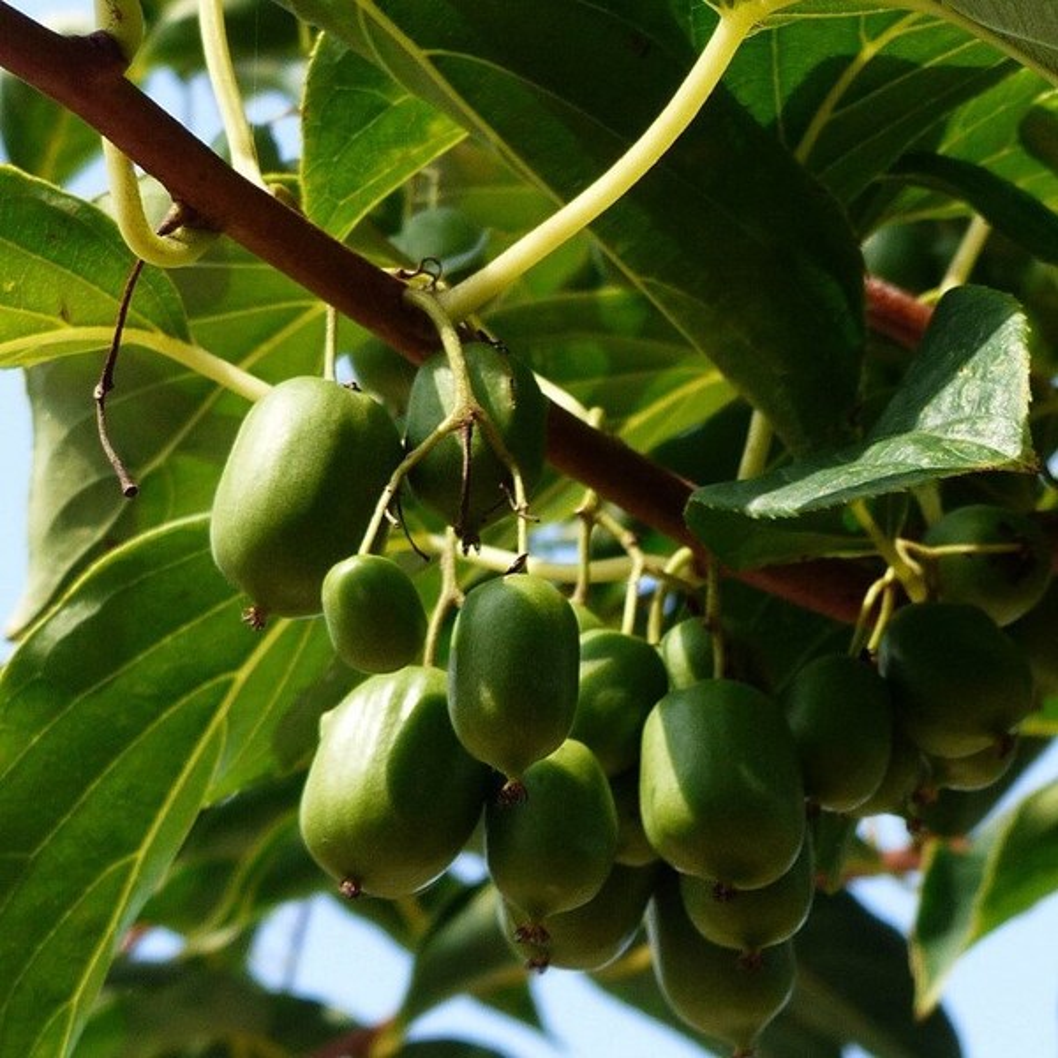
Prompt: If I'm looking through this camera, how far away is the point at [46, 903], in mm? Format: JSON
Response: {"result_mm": 437}

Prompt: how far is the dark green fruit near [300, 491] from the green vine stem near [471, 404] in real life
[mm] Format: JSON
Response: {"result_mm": 23}

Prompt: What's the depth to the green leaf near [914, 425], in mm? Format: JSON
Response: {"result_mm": 352}

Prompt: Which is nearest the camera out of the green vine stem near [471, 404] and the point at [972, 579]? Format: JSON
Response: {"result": "green vine stem near [471, 404]"}

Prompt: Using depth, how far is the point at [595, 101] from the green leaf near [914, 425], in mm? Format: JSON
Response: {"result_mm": 75}

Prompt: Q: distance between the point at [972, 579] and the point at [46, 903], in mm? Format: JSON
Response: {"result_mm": 142}

